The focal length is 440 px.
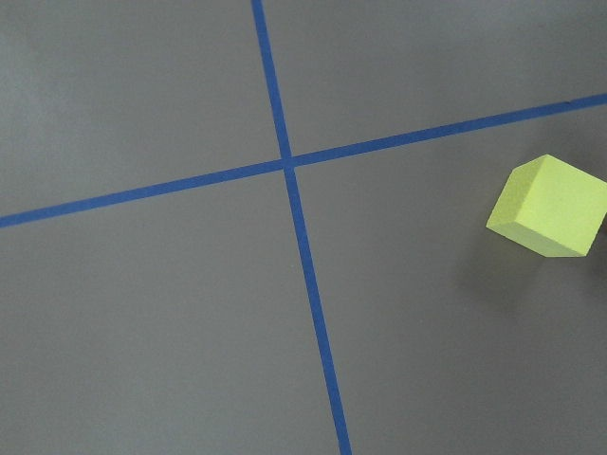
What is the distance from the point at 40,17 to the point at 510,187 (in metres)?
0.465

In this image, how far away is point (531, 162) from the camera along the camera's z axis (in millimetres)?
367

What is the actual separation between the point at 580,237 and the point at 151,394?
38.6cm

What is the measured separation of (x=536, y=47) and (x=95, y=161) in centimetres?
42.7

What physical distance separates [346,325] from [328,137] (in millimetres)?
174

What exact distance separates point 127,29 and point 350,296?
1.072 feet

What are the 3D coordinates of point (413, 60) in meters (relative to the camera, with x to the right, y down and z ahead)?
(0.103, -0.159, 0.412)

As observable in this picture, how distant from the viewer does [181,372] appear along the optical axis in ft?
1.314

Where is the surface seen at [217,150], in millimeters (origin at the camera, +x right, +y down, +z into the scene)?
(-80, -74, 410)

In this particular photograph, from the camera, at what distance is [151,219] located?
1.338ft

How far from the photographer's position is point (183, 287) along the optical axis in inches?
15.92

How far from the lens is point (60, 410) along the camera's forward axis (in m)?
0.400

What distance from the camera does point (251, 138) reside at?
410 mm

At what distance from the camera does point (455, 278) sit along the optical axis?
15.81 inches

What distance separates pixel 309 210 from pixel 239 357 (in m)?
0.149

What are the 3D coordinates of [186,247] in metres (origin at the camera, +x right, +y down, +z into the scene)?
(-0.108, 0.017, 0.406)

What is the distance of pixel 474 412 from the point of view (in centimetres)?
39.5

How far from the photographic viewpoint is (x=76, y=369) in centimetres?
40.2
